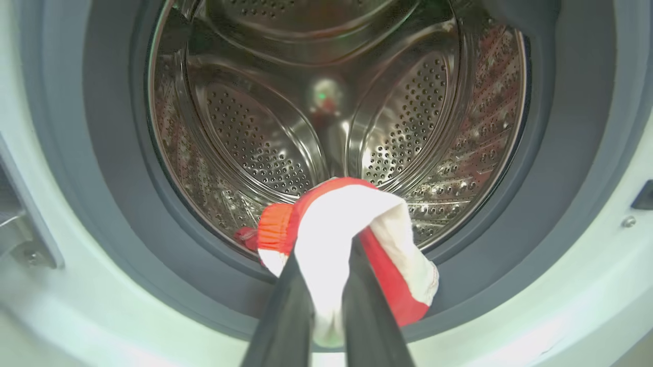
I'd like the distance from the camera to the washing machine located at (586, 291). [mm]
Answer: Approximately 185 millimeters.
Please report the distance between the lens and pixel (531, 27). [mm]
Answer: I'd estimate 127 millimeters.
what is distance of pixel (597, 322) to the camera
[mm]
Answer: The depth is 186 millimeters.
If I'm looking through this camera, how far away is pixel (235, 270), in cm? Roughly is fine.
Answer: Somewhere near 24 centimeters.
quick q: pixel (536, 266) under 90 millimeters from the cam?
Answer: No.
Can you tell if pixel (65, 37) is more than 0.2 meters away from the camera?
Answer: No.
